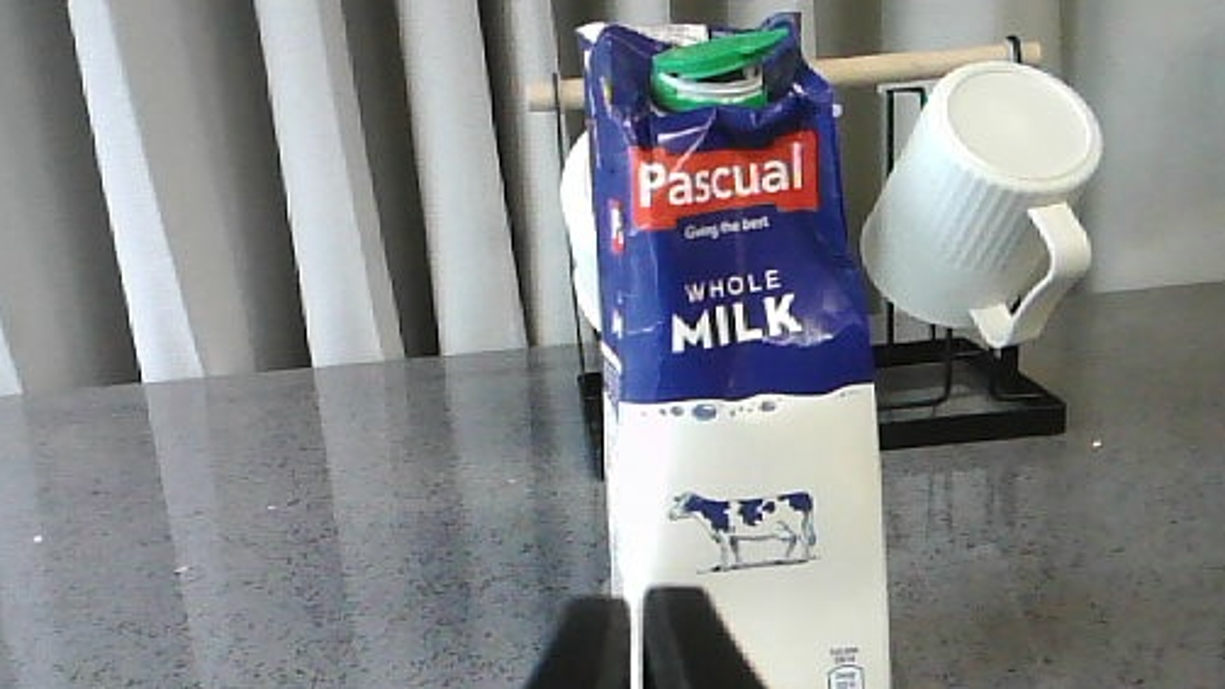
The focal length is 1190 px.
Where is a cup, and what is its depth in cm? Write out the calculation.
Position in the image: (975, 237)
Opposite edges: (936, 326), (1058, 82)
Span in pixels = √((1058 − 936)² + (326 − 82)²) = 273 px
True span ≈ 11.7 cm
Depth = focal length × true span ÷ span in pixels = 1190 × 11.7 ÷ 273 = 51.0 cm
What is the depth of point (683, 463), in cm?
30.3
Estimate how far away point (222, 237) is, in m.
0.749
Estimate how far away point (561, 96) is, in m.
0.555
